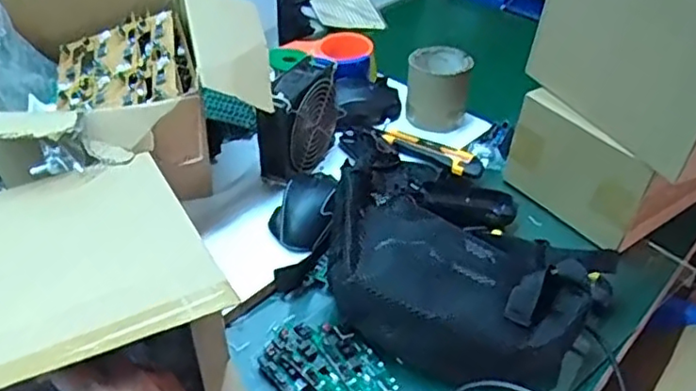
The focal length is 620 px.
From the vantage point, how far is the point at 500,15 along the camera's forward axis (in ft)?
4.426

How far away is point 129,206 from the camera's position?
0.534m

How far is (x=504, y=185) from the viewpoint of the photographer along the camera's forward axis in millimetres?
771

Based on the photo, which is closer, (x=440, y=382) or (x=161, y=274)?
(x=161, y=274)

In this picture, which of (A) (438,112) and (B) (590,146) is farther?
(A) (438,112)

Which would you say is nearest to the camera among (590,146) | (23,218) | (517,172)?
(23,218)

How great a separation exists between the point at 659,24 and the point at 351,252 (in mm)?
370

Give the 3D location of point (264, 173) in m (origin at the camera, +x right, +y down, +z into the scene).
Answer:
(-0.099, -0.026, 0.740)

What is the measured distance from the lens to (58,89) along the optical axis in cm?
68.1

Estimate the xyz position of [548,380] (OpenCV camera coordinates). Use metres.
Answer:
(0.173, 0.159, 0.539)

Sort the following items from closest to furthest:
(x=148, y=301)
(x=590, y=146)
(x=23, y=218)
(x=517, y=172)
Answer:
(x=148, y=301) → (x=23, y=218) → (x=590, y=146) → (x=517, y=172)

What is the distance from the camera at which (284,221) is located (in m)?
0.672

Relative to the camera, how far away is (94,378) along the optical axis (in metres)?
0.410

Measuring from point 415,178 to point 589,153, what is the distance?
20.3 cm

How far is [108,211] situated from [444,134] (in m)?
0.467

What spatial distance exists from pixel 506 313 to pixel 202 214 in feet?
1.146

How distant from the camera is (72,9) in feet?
2.425

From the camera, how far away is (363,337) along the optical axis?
575 millimetres

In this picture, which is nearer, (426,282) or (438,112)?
(426,282)

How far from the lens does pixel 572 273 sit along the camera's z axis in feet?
1.875

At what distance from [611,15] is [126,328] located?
1.896 ft

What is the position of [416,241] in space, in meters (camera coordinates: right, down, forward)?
(0.067, 0.045, 0.607)

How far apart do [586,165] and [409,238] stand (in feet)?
0.704
